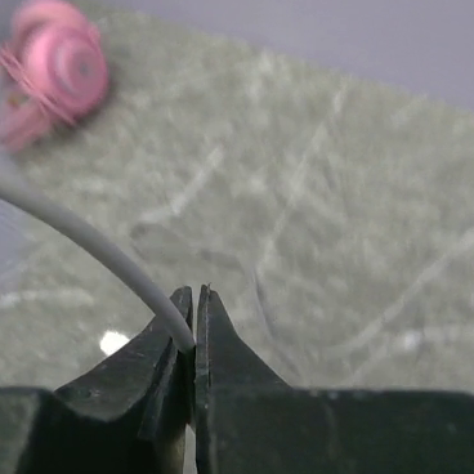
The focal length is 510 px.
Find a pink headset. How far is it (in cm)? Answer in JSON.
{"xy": [53, 59], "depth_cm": 58.9}
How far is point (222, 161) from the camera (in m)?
0.568
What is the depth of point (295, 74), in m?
0.625
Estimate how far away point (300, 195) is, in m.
0.520
